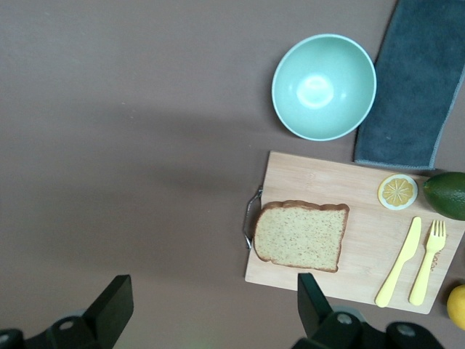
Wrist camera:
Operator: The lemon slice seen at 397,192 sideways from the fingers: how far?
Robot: 267 mm to the right
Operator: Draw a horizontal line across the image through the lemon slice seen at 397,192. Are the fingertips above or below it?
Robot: below
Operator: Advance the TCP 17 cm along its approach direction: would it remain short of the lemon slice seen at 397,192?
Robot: yes
